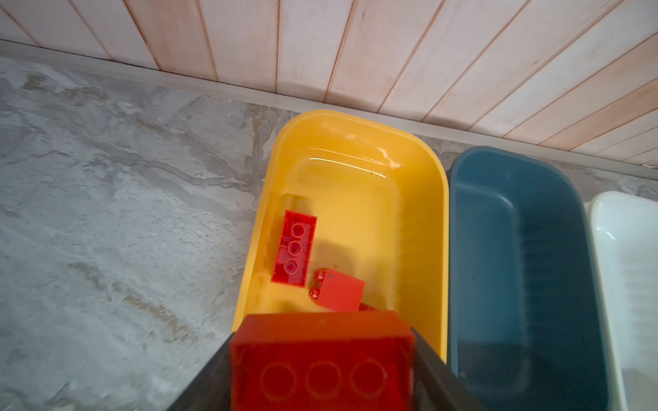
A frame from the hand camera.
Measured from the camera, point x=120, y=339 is 19.4 cm away.
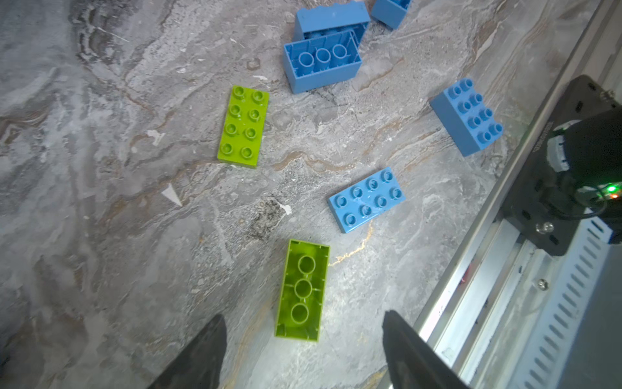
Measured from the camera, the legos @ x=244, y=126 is 18.4 cm away.
